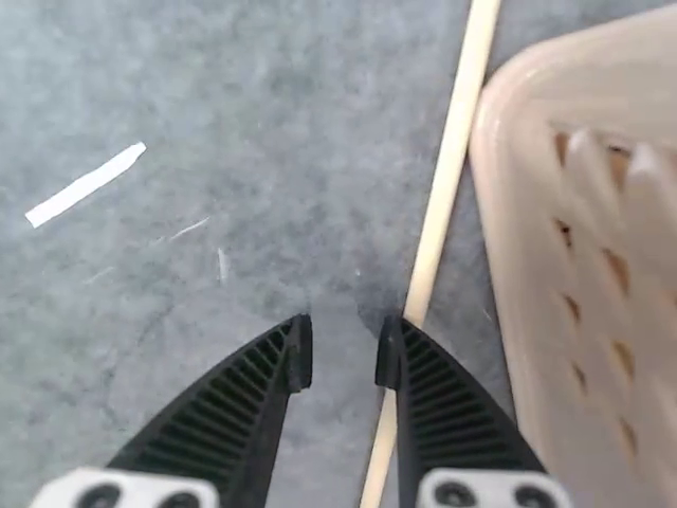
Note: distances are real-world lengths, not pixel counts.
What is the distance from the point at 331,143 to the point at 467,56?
0.036m

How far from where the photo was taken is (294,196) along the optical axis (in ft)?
0.375

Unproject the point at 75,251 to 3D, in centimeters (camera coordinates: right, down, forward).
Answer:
(-6.5, -0.1, 11.4)

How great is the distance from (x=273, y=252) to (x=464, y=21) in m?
0.069

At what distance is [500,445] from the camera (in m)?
0.087

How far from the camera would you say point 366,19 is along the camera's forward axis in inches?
4.04

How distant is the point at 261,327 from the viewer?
126 millimetres

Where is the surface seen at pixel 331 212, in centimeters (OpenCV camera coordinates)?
(-0.4, -1.0, 11.7)

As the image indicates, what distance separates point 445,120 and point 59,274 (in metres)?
0.100

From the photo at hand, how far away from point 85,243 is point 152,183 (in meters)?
0.022

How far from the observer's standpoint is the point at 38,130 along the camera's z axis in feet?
0.341

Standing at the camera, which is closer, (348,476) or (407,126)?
(407,126)

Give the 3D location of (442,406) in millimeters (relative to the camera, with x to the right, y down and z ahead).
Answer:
(19, 31, 96)

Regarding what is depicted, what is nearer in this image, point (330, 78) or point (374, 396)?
point (330, 78)

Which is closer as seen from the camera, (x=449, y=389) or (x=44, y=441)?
(x=449, y=389)

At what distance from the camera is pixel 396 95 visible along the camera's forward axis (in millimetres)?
109

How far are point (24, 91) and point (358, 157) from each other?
7.3cm

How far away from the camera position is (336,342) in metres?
0.130

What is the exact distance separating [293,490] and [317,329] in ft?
0.186

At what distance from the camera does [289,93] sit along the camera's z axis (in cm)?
10.6

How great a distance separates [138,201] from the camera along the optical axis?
4.38 inches
